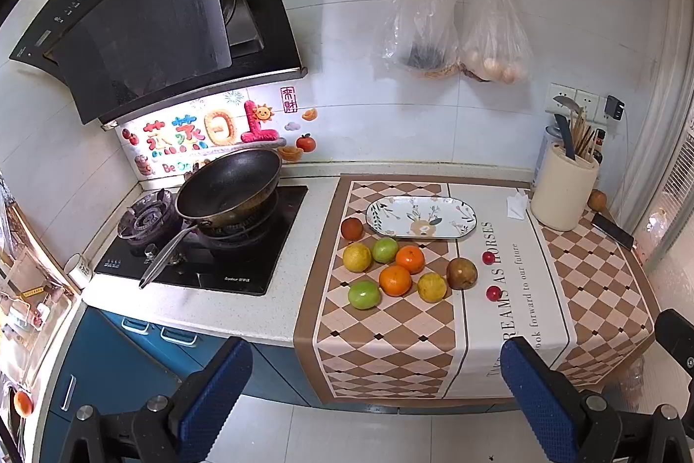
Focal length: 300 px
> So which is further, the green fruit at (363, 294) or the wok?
The wok.
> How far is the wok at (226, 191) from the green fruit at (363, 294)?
531 mm.
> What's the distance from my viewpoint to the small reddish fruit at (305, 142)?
868 mm.
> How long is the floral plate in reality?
283 mm.
